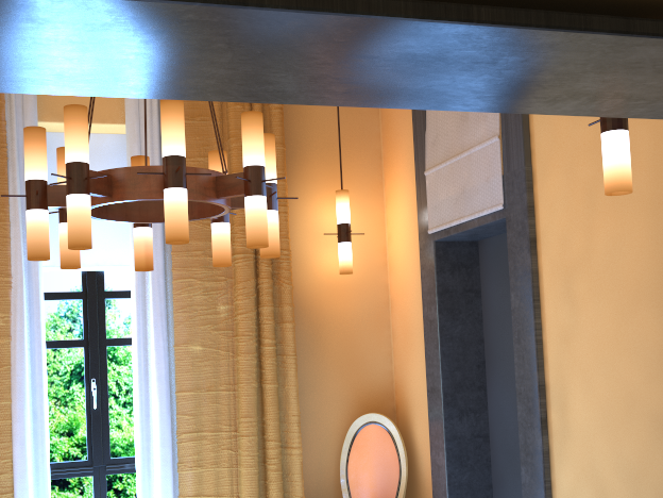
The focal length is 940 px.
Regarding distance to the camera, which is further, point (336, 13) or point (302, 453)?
point (302, 453)

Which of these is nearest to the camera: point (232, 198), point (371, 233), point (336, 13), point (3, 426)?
point (336, 13)

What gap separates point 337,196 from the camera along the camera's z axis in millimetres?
6007

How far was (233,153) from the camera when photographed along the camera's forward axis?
5835 millimetres

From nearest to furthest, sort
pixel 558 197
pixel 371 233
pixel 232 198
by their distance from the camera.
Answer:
1. pixel 232 198
2. pixel 558 197
3. pixel 371 233

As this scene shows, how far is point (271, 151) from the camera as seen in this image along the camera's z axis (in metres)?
4.09

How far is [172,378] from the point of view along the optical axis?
5681 millimetres

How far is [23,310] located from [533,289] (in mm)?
2871

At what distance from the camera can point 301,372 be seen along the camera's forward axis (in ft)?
19.7

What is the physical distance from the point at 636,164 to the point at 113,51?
8.35 ft

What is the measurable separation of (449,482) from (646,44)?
382 cm

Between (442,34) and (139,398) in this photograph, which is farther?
(139,398)

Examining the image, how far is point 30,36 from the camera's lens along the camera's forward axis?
68.8 inches

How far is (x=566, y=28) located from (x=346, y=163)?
14.6 feet

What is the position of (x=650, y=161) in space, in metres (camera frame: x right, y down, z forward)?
(1.25, -0.34, 3.71)

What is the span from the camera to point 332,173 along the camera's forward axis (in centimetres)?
625

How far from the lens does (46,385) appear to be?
17.9 feet

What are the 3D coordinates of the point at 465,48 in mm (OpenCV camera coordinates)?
(272, -404, 1940)

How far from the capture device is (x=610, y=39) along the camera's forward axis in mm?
1934

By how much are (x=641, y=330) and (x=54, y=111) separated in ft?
12.1

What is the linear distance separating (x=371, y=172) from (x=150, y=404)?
2.11 m

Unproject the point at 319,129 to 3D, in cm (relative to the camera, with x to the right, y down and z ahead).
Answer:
(-8, -78, 626)

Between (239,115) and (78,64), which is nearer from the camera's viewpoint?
(78,64)
